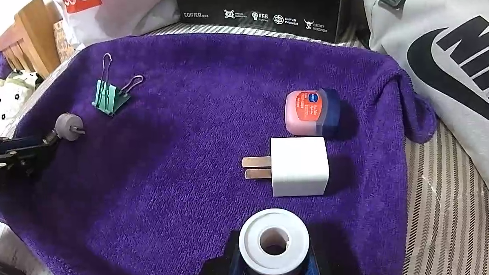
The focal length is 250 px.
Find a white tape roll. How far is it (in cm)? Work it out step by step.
Location: (274, 238)
Edge pixels: (244, 260), (307, 230)
Size in pixels = √((307 - 244)² + (260 - 230)²) = 70 px
Real size ≈ 2.8 cm
Depth = focal length × real size / size in pixels = 250 × 2.8 / 70 = 10.0 cm
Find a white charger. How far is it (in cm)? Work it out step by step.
Location: (296, 167)
Edge pixels: (244, 168), (328, 165)
Size in pixels = √((328 - 244)² + (168 - 165)²) = 84 px
Real size ≈ 4.4 cm
Depth = focal length × real size / size in pixels = 250 × 4.4 / 84 = 13.1 cm
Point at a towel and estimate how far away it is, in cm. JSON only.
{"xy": [129, 209], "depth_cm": 13.8}
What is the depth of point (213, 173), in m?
0.150
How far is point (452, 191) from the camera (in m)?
0.143
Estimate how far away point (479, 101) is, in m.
0.117
